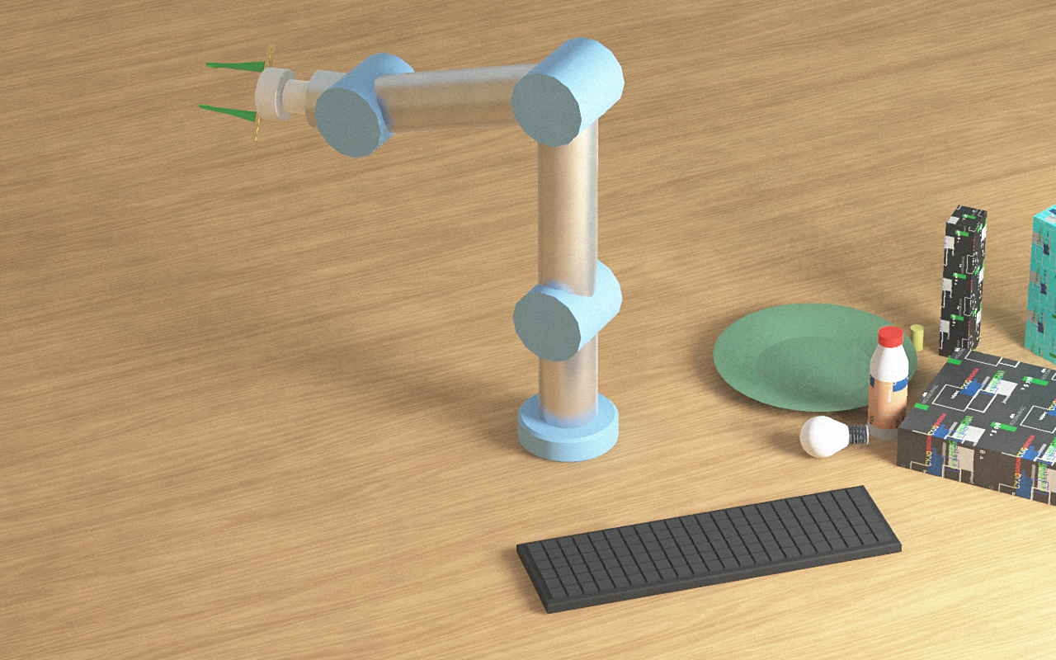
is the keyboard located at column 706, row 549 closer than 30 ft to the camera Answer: yes
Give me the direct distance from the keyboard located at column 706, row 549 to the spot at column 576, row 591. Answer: 0.6 ft
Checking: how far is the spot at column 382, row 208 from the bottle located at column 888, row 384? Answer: 2.8 ft
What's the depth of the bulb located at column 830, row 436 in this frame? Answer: 15.7 ft
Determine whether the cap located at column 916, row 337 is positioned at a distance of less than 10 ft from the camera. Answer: no
